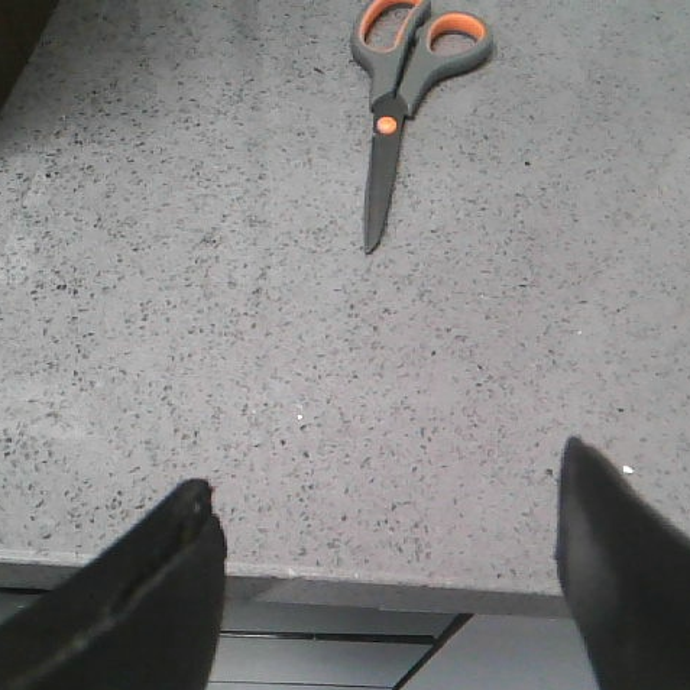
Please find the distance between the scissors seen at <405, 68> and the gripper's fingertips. The scissors seen at <405, 68> is located 13.1 inches from the end effector's fingertips.
